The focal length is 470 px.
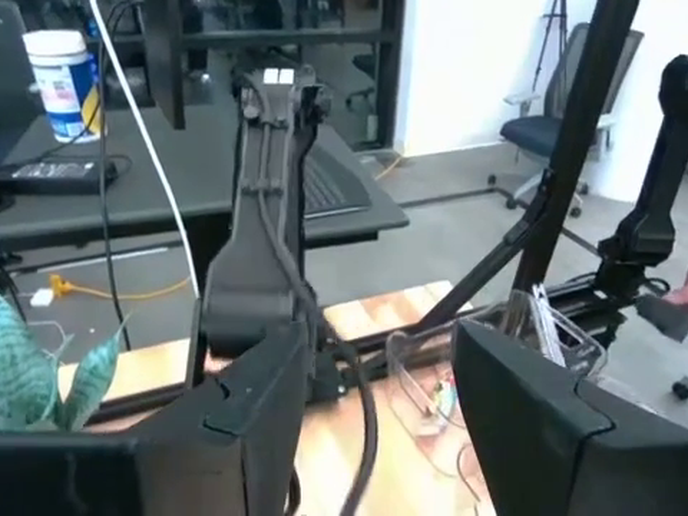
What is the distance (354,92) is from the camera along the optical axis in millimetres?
3737

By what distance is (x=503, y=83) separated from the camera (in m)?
3.523

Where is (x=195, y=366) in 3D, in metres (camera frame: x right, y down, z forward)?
(-0.102, 0.074, 0.317)

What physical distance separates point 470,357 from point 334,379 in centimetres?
56.8

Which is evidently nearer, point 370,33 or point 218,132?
point 218,132

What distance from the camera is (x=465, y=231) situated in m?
2.862

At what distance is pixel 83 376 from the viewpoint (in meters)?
0.445

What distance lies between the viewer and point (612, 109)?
118.37 inches

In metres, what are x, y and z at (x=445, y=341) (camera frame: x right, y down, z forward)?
(0.150, 0.125, 0.689)

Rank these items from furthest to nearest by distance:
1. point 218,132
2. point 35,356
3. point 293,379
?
1. point 218,132
2. point 35,356
3. point 293,379

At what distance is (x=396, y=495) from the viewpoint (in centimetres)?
53.5

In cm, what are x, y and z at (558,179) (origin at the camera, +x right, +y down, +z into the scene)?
(27.3, -9.9, 59.3)

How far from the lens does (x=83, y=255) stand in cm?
254.3

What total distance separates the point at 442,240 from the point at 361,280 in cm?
66.1

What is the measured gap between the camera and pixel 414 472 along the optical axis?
0.560 m

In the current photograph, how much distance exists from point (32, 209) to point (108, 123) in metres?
0.434

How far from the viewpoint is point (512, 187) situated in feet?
11.124

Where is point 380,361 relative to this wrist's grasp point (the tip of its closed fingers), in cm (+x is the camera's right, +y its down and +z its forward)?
(4.4, 13.3, 57.4)

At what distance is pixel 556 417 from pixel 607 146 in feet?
11.905

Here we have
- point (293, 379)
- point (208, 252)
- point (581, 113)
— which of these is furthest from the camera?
point (208, 252)

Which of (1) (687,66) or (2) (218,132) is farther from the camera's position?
(2) (218,132)

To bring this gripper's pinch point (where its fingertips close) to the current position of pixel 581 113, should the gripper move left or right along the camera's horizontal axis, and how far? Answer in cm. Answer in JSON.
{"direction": "right", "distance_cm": 26.9}

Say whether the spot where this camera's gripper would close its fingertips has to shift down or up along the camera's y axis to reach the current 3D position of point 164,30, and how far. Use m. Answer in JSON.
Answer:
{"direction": "up", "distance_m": 0.384}

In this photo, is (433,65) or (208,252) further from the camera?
(433,65)

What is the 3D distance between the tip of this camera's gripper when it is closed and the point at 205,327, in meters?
0.232

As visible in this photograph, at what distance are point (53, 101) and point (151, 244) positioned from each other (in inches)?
68.95

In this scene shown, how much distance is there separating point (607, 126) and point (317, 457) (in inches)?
123.32
